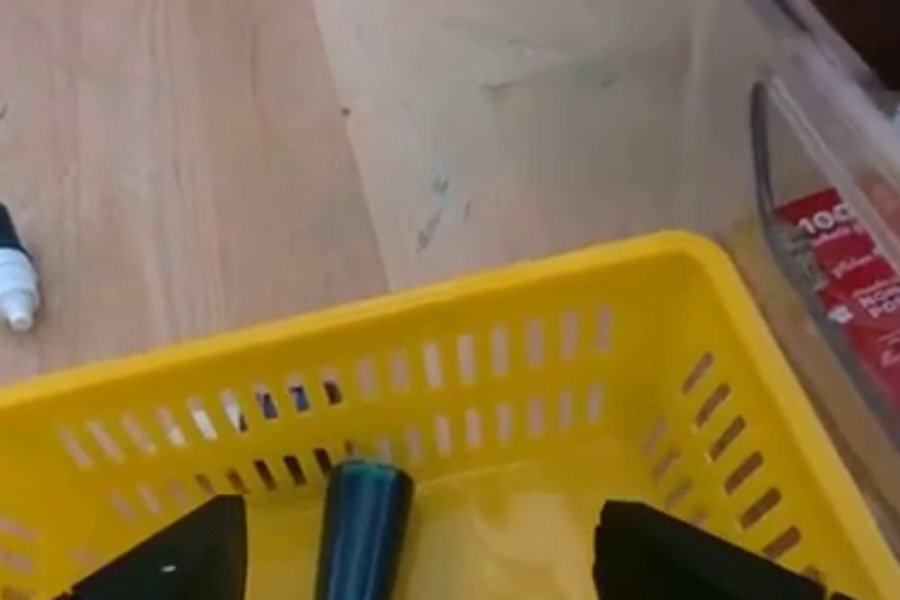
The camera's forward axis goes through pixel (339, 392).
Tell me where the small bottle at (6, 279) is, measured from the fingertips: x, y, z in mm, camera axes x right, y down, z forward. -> -111, -53, 121
